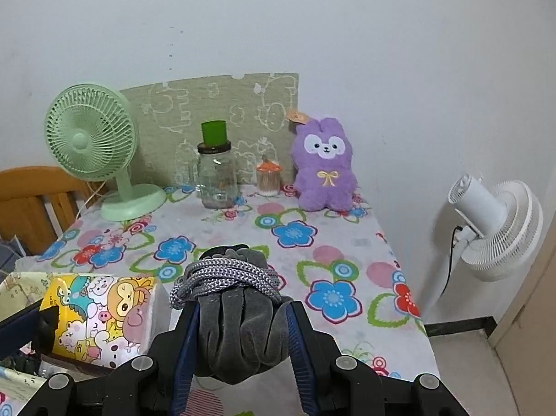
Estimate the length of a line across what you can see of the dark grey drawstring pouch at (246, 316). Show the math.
Physical size ≈ 3.5 cm
Endpoints: (200, 316), (285, 316)
Apparent size = 285 − 200 = 85 px
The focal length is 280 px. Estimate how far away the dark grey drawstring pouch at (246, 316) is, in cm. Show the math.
Depth = focal length × physical size / apparent size = 280 × 3.5 / 85 = 11.5 cm
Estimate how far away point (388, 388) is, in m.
0.07
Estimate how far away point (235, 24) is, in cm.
50.9
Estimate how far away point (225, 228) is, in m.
0.55
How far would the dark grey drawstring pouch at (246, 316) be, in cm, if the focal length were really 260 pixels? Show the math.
Depth = focal length × physical size / apparent size = 260 × 3.5 / 85 = 10.7 cm
